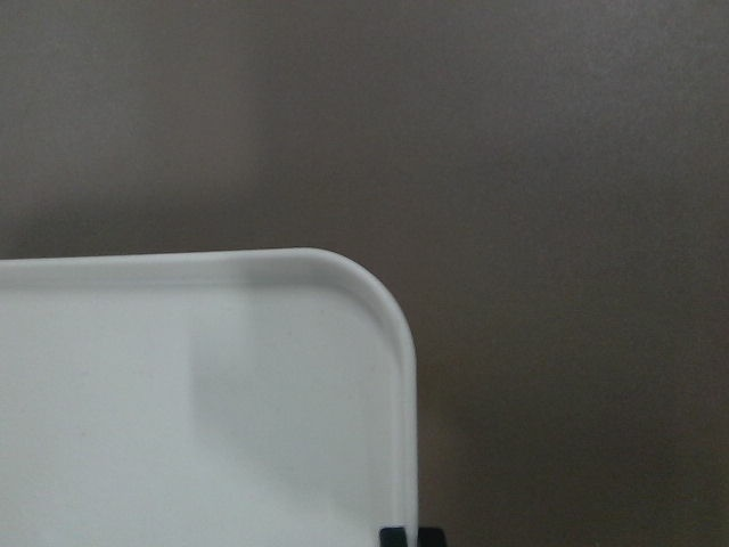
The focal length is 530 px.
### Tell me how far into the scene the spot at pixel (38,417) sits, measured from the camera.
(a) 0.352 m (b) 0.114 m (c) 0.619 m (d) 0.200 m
(d)

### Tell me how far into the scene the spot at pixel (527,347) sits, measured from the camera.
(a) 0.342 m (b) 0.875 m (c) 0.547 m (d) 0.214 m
(d)

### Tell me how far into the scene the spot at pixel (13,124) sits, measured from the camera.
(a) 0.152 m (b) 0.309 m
(b)

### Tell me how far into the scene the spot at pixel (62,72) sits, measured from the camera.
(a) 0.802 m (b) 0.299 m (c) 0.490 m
(b)

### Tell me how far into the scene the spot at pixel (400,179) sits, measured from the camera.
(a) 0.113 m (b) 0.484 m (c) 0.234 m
(c)

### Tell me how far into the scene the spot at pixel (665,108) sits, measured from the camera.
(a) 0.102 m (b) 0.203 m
(b)

